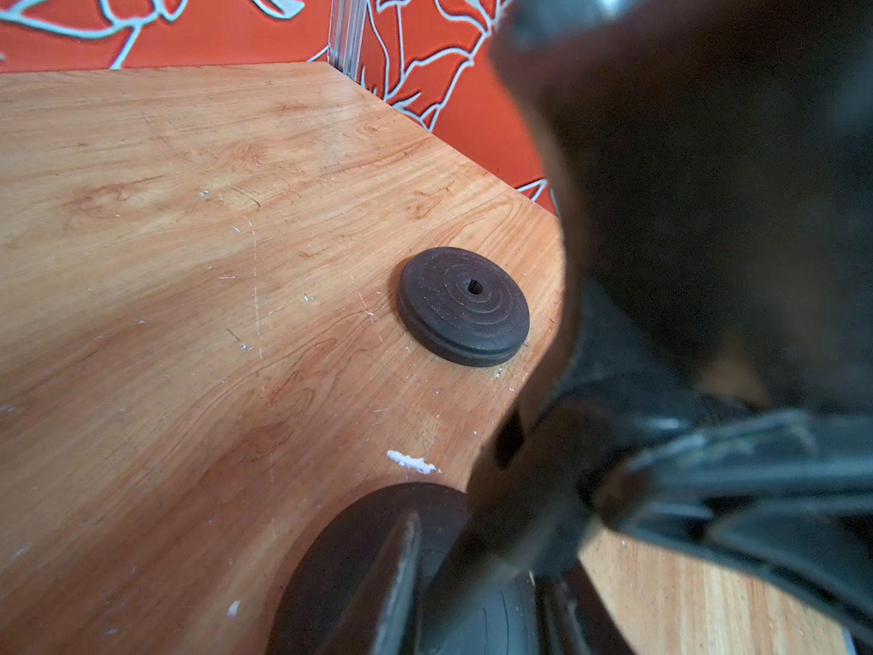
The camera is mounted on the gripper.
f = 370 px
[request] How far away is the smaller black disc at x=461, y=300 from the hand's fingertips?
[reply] Estimated at 19.2 centimeters.
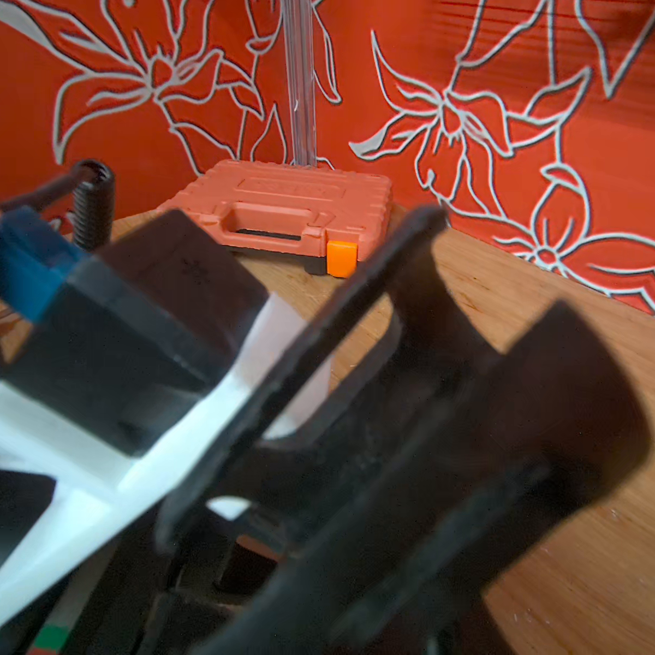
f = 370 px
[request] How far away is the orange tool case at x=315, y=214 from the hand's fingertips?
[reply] Estimated at 38.8 centimeters.
